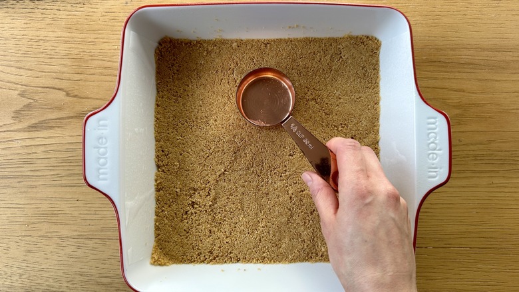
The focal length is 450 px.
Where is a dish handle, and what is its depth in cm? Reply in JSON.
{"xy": [103, 150], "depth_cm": 35.7}
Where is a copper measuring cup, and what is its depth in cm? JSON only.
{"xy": [277, 109], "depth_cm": 40.5}
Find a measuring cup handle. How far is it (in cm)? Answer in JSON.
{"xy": [314, 151], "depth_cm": 36.5}
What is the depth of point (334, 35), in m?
0.406
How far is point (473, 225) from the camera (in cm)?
40.3
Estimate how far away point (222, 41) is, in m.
0.411
